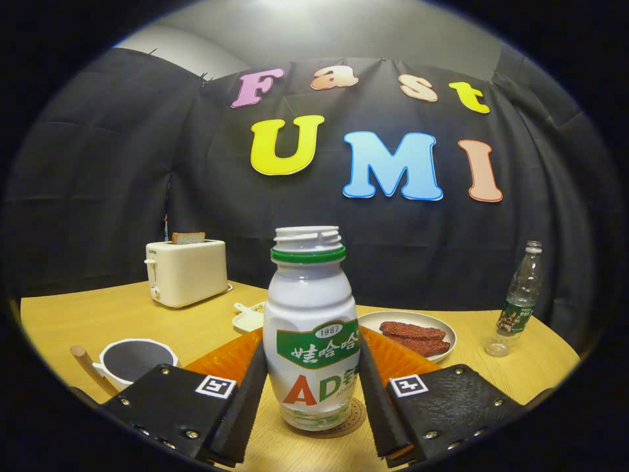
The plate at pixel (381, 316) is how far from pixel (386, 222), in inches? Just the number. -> 13.4
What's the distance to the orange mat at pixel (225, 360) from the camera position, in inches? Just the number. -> 3.4
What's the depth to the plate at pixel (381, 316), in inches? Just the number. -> 16.0
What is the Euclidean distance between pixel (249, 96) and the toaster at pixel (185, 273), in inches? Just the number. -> 35.6
